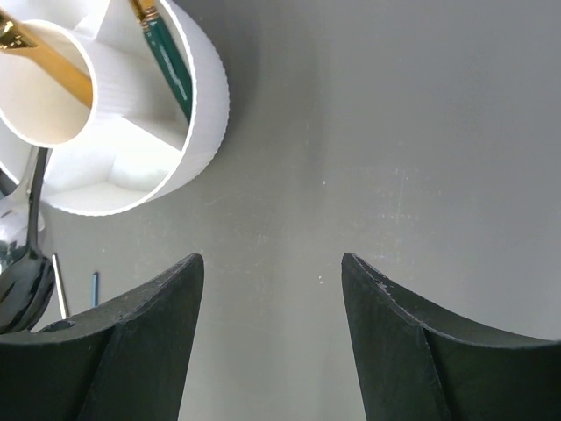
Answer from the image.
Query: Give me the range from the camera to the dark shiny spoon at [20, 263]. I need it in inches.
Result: 7.4 in
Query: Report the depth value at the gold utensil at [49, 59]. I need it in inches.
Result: 7.3 in
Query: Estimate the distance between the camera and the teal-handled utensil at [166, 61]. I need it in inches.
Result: 8.0 in
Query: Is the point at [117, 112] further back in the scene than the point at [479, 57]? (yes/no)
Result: no
